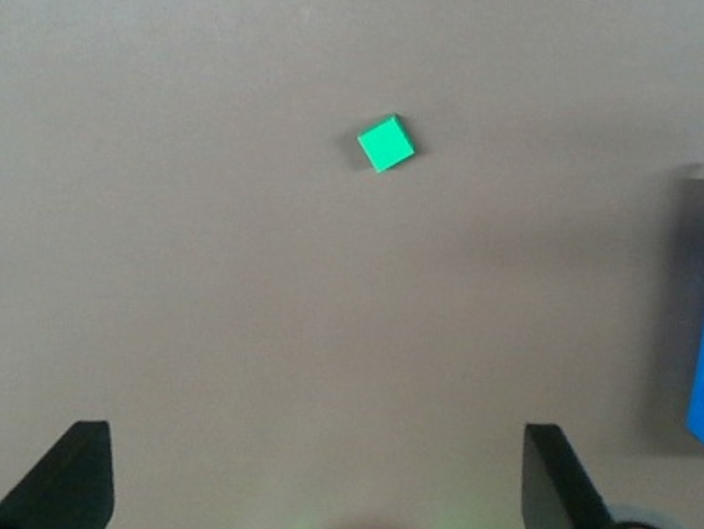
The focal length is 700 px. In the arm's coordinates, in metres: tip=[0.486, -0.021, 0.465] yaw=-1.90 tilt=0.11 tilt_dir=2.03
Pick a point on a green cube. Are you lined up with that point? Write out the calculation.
Green cube: pixel (387, 143)
Where the gripper would land: (393, 187)
Gap right in the picture ≈ -0.004 m
Gap up in the picture ≈ 0.041 m
Picture right, in the arm's axes = (cos(yaw), sin(yaw)) = (cos(-1.90), sin(-1.90)) = (-0.323, -0.946)
Picture up, in the arm's axes = (-sin(yaw), cos(yaw)) = (0.946, -0.323)
Move = gap right · picture right + gap up · picture up = -0.004 · (-0.323, -0.946) + 0.041 · (0.946, -0.323) = (0.040, -0.009) m
New position = tip + move = (0.486, -0.021) + (0.040, -0.009) = (0.526, -0.030) m
Length of the move = √(0.040² + (-0.009)²) = 0.041 m
Lined up (within 0.02 m)? 0.041 ≥ 0.02, so no
